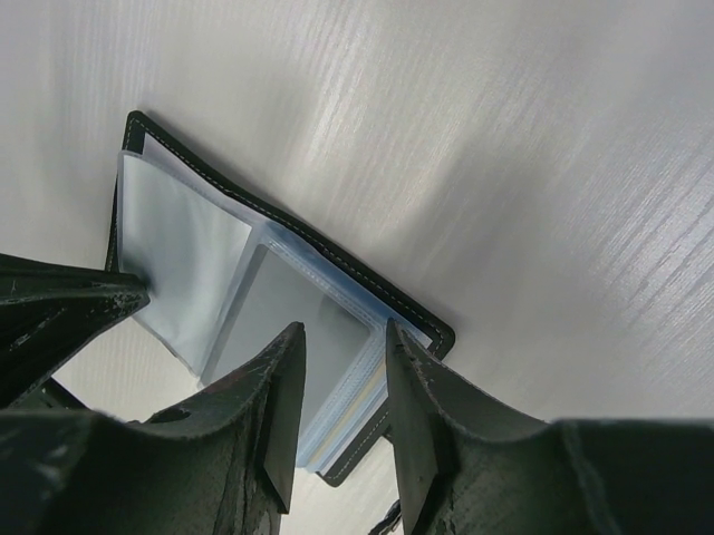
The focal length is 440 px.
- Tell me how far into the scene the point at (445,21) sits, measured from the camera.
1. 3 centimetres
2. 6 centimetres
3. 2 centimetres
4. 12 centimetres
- 4
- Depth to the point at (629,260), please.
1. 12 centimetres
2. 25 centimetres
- 1
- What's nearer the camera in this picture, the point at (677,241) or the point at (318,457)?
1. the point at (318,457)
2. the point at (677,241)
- 2
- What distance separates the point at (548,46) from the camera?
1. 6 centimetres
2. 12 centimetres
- 2
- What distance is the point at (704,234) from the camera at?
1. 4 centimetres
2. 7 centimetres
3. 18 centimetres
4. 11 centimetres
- 4
